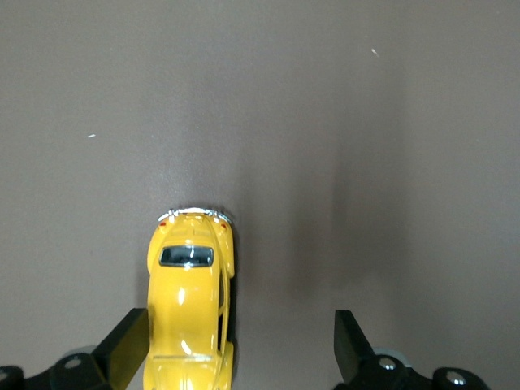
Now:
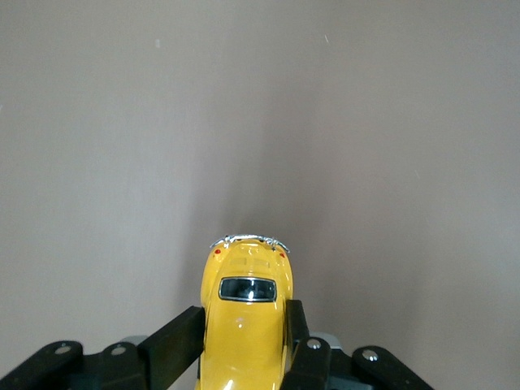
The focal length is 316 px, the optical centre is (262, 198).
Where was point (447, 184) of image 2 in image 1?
out of view
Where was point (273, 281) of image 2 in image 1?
moved
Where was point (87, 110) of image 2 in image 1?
[4, 266]
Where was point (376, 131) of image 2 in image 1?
[489, 187]
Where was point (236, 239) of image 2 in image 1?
moved
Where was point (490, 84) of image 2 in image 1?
out of view
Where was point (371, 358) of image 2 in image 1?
on the gripper
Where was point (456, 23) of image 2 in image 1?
out of view
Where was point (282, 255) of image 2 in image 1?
moved
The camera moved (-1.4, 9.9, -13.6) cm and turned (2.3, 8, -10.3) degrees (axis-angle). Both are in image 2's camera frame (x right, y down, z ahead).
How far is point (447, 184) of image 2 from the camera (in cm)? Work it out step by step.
In image 1: out of view, so can't triangulate
Estimated depth: about 36.5 cm
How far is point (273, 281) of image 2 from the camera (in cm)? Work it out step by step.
In image 1: it moved, so can't triangulate
Estimated depth: about 14.6 cm
